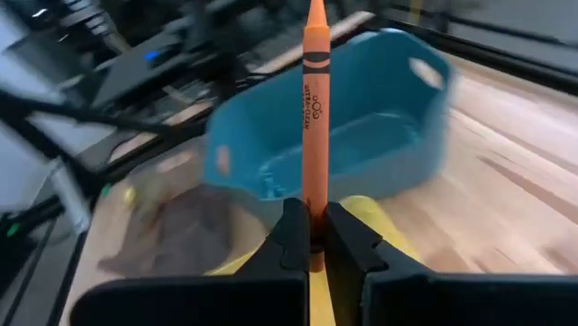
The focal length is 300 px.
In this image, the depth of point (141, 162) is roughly 647 mm.
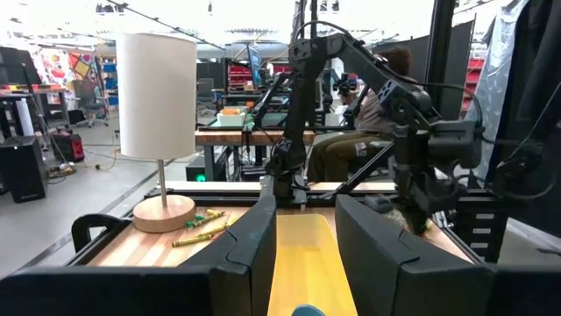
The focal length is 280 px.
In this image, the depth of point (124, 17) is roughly 5131 mm.
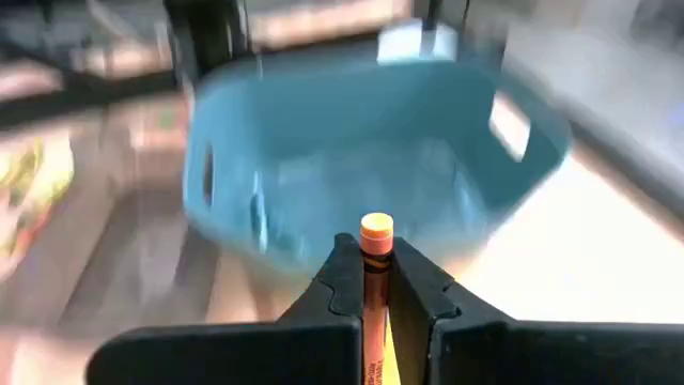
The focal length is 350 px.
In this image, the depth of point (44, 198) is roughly 374 mm.
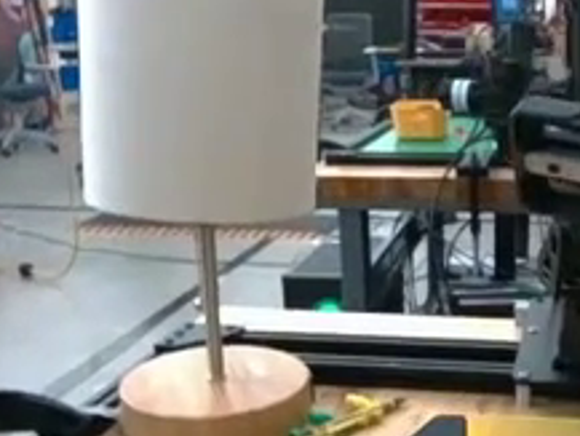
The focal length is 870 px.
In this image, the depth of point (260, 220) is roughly 597 mm.
